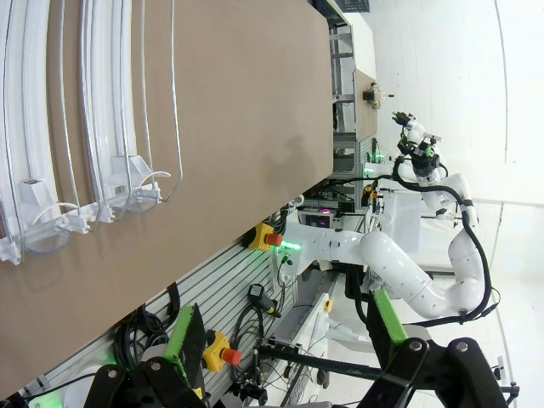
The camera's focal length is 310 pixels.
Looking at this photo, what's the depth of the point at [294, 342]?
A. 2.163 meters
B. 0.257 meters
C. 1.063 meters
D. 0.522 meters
C. 1.063 meters
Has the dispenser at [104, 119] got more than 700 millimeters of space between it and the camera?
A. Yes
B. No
B. No
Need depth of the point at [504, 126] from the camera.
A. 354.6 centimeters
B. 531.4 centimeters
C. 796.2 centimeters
A. 354.6 centimeters
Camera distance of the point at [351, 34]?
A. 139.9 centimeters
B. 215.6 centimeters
B. 215.6 centimeters
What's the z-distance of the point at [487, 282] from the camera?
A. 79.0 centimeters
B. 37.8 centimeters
A. 79.0 centimeters
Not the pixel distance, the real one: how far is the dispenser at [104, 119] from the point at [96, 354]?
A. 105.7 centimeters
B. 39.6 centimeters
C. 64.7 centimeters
B. 39.6 centimeters
